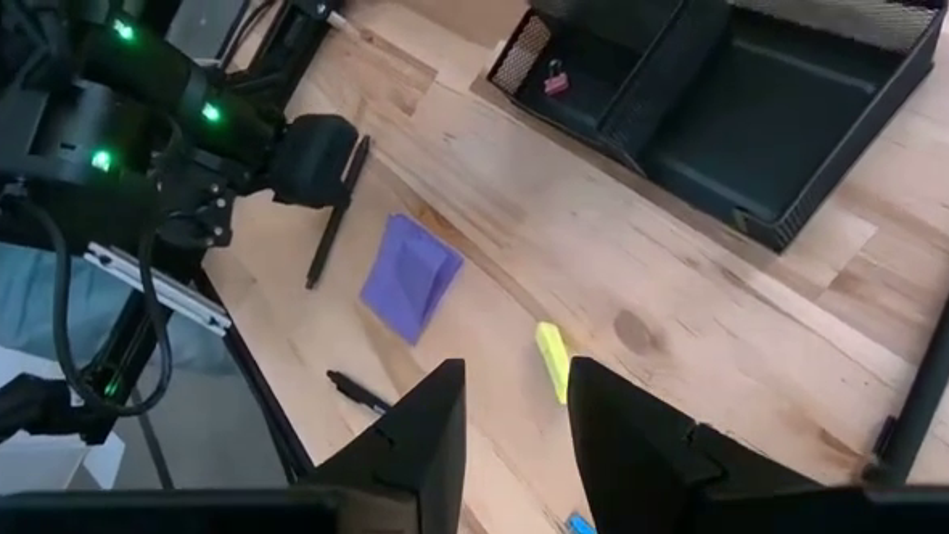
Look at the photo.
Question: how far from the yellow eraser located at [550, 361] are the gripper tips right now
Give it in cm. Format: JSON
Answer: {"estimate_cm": 21.1}

